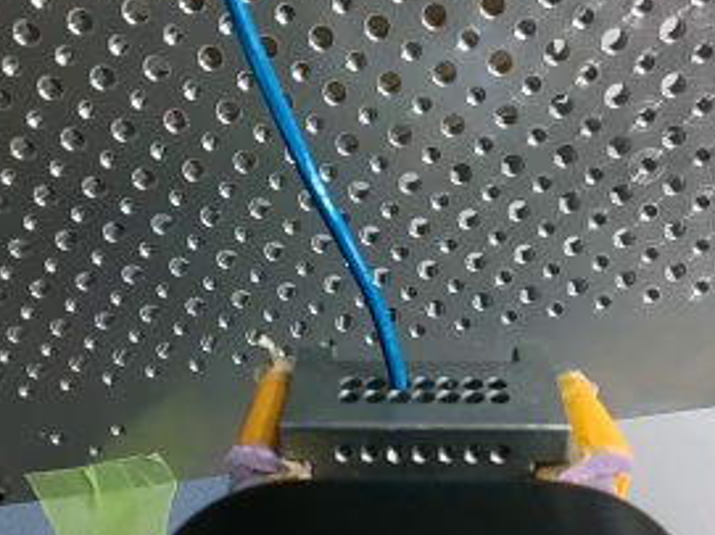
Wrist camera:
**Question:** Quick one: point (534, 64) nearer the lens than point (534, 325)?
**Answer:** yep

**Question:** I'm checking: point (125, 185) further than 15 cm from the camera?
**Answer:** yep

**Question:** depth from camera for point (178, 227)
Reply in plain English.
**Answer:** From where the picture was taken, point (178, 227) is about 32.4 cm away.

